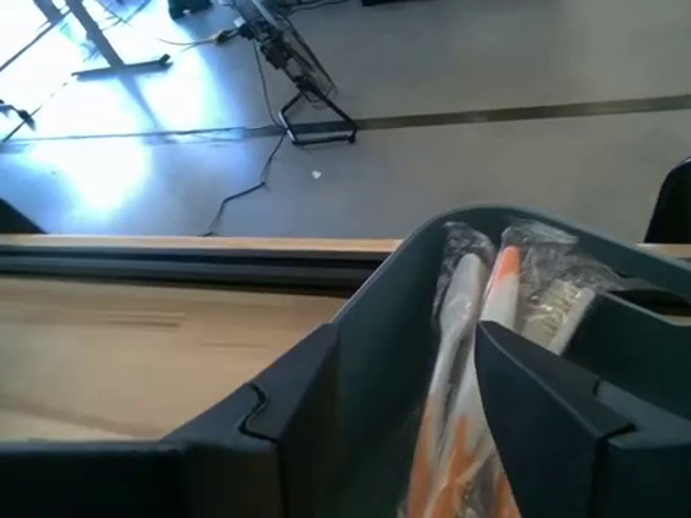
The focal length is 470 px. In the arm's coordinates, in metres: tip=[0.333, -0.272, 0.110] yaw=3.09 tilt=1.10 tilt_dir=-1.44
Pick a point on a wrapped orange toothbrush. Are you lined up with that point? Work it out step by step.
Wrapped orange toothbrush: at (442, 377)
Where the gripper would land if lowered vertically: (461, 428)
Error right in the picture ≈ -0.003 m
Error up in the picture ≈ 0.017 m
Picture right, in the arm's axes = (cos(yaw), sin(yaw)) = (cos(3.09), sin(3.09)) = (-0.999, 0.052)
Picture up, in the arm's axes = (-sin(yaw), cos(yaw)) = (-0.052, -0.999)
Move = error right × picture right + error up × picture up = -0.003 × (-0.999, 0.052) + 0.017 × (-0.052, -0.999) = (0.002, -0.017) m
Target = tip + move = (0.333, -0.272) + (0.002, -0.017) = (0.335, -0.289) m
Length of the move = √(0.002² + (-0.017)²) = 0.017 m
Lined up (within 0.02 m)? 0.017 < 0.02, so yes
